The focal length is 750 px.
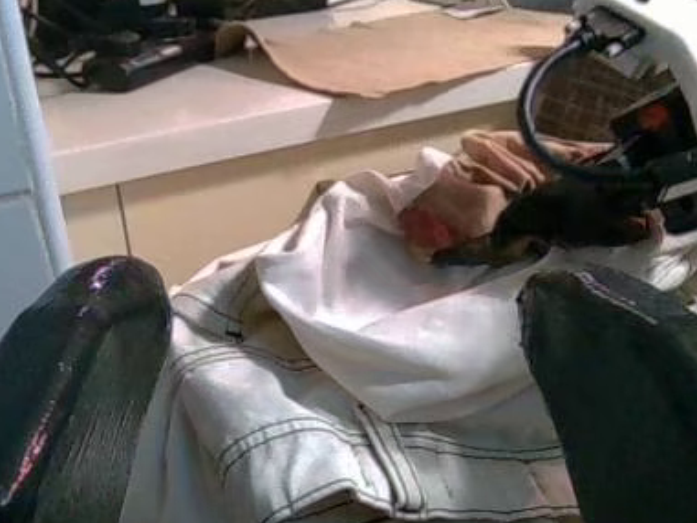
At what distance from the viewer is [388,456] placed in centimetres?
30.0

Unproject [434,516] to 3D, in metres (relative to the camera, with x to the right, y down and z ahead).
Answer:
(0.033, 0.100, 0.303)

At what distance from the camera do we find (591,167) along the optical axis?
0.33 meters

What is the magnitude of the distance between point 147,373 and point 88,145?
1.855ft

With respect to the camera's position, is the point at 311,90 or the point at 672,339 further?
the point at 311,90

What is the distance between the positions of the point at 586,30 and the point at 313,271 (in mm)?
155

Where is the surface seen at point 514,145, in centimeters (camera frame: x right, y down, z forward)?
(9.0, -6.4, 41.5)

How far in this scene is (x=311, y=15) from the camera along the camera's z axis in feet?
2.96

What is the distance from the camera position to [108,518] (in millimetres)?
80

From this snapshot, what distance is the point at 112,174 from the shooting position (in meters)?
0.64

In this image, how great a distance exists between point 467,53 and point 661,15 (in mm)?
490

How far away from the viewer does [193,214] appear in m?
0.70

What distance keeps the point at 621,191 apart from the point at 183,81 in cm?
54.8

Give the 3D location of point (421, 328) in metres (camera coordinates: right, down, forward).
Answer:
(0.031, 0.029, 0.331)

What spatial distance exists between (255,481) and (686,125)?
22.5 cm

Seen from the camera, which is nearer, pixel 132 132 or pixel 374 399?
pixel 374 399

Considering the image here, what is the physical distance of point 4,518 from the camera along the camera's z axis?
0.186 ft

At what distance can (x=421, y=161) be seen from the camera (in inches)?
16.17

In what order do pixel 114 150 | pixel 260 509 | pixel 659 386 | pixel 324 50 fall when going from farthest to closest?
pixel 324 50, pixel 114 150, pixel 260 509, pixel 659 386

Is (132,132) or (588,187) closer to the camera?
(588,187)

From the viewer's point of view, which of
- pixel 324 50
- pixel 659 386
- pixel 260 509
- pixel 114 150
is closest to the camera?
pixel 659 386

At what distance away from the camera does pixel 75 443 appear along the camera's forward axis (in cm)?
6.8

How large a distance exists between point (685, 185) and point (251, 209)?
486mm
